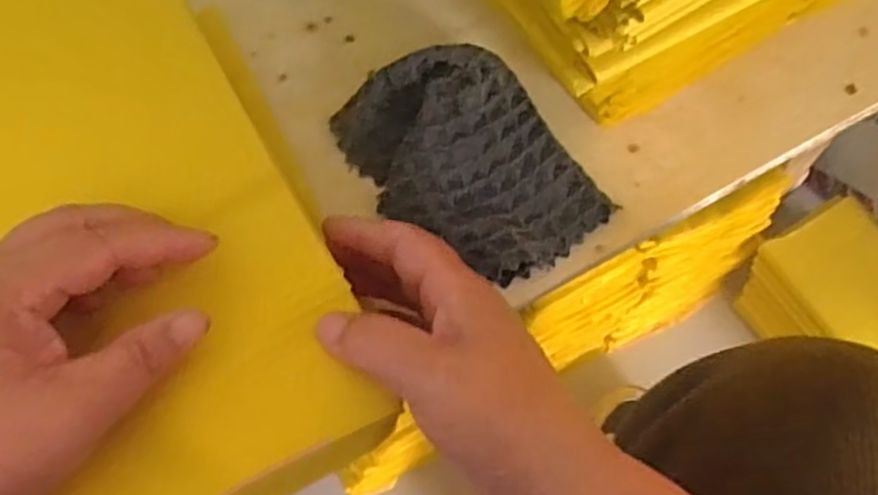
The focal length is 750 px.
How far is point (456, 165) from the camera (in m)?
0.381
